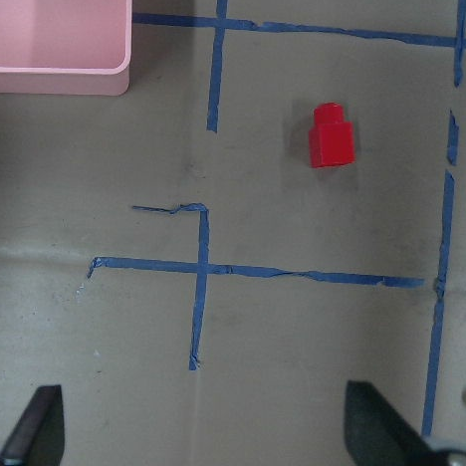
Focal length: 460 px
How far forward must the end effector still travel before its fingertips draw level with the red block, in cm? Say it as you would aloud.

twenty-eight centimetres

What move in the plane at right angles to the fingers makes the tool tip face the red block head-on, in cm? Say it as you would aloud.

right: fourteen centimetres; up: eleven centimetres

